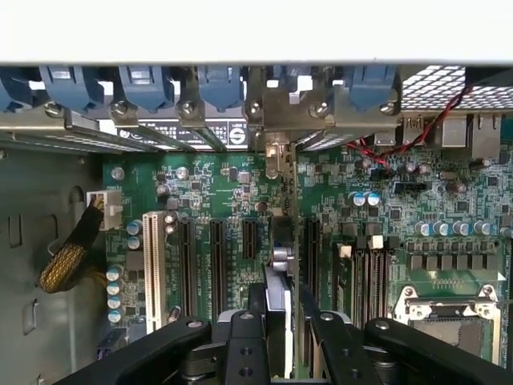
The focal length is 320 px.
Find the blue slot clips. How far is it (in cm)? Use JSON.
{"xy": [217, 84], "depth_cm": 8.3}
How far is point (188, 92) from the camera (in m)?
0.09
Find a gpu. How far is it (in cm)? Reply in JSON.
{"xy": [278, 317], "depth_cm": 12.3}
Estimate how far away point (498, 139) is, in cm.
17.9
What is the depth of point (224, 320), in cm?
11.3
